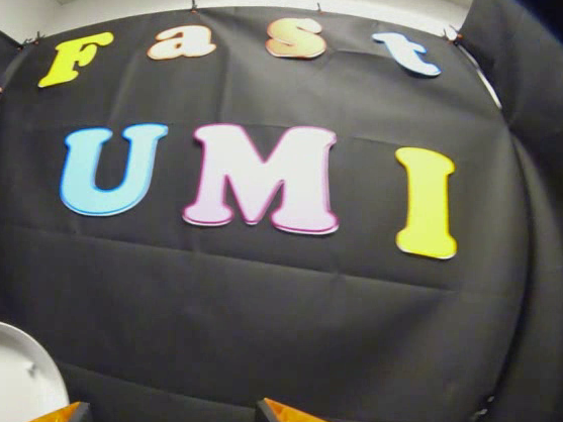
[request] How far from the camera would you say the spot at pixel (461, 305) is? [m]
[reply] 0.684
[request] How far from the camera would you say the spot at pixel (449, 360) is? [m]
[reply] 0.633
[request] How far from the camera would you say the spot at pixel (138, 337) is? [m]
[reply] 0.645
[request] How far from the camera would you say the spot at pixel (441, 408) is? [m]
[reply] 0.587
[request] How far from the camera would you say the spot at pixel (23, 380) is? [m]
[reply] 0.311
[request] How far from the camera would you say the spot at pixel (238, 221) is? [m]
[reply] 0.765
